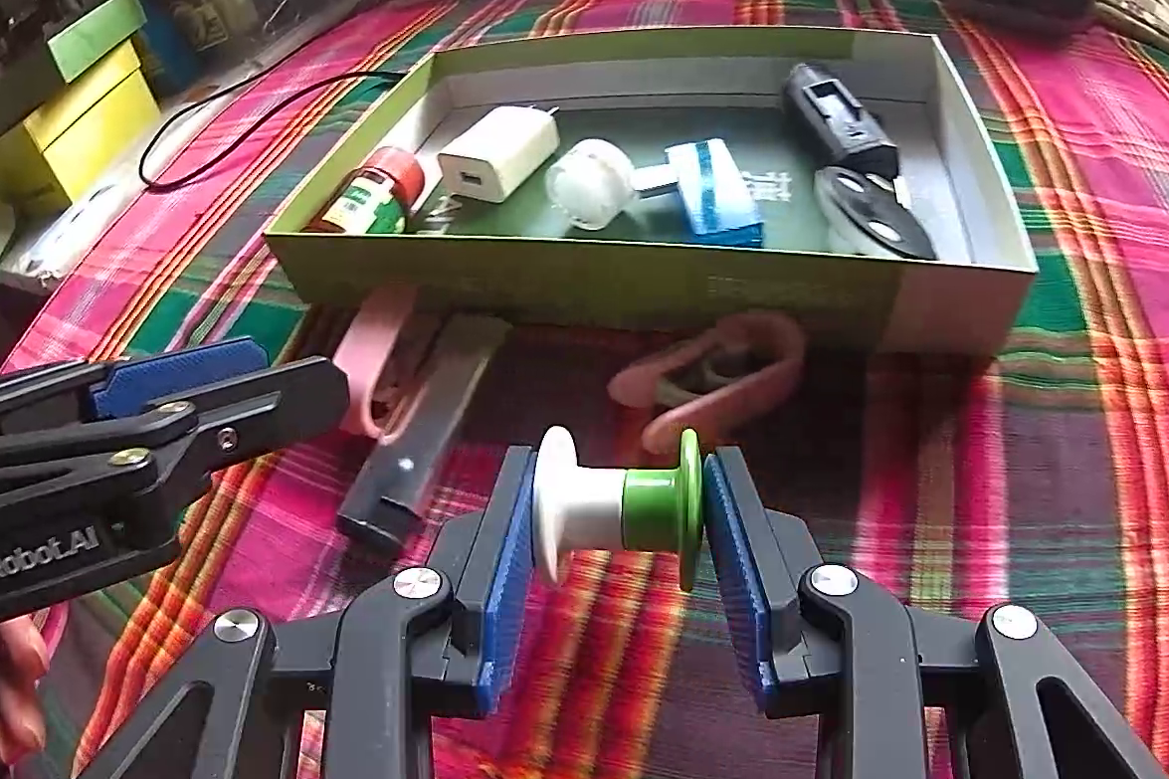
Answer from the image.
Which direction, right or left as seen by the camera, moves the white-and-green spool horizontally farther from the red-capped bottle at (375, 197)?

right

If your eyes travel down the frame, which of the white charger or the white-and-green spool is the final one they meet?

the white-and-green spool

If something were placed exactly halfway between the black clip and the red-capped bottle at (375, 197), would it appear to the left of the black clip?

yes

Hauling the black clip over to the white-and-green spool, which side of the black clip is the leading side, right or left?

left

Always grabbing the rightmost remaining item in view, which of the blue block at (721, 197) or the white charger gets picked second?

the white charger

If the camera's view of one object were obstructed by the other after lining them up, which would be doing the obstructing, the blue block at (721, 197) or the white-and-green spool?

the white-and-green spool

